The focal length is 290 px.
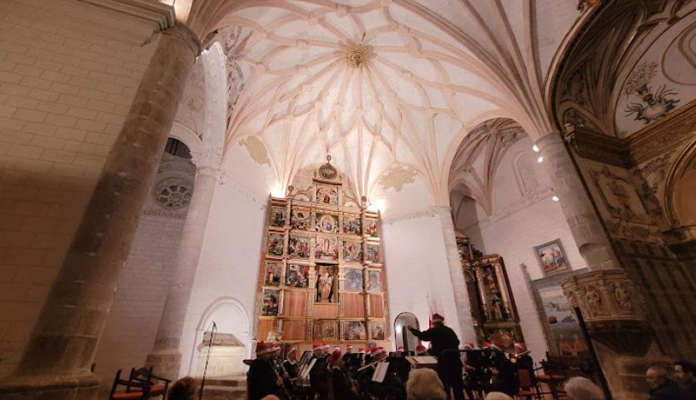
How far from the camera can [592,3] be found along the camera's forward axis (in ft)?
24.6

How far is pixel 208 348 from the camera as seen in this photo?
8274 millimetres

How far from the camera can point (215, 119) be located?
9.98 meters

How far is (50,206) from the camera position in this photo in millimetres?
3150

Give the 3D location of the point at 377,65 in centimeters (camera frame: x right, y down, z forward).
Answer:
(125, -578, 1255)

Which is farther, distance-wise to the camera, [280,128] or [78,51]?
[280,128]

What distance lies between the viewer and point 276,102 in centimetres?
1209

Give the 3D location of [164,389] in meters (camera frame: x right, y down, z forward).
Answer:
(-3.57, 3.68, 5.62)

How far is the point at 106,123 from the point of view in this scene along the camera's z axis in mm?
3651

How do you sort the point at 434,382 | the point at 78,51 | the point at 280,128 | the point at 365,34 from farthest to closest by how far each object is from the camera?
the point at 280,128 → the point at 365,34 → the point at 78,51 → the point at 434,382

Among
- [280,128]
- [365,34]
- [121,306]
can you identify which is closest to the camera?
[121,306]

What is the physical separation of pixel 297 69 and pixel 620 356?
1249 cm

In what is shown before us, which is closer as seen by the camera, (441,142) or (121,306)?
(121,306)

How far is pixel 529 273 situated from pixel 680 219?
5459 millimetres

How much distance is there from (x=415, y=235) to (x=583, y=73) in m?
8.17

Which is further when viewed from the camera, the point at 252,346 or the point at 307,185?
the point at 307,185

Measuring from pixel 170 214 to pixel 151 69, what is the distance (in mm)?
8377

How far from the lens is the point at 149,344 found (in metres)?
9.09

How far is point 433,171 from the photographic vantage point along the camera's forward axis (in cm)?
1396

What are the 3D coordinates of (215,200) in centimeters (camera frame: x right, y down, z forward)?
(-444, 2, 965)

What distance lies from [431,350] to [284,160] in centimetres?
1059

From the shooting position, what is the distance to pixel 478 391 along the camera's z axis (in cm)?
639

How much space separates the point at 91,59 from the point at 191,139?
5532 mm
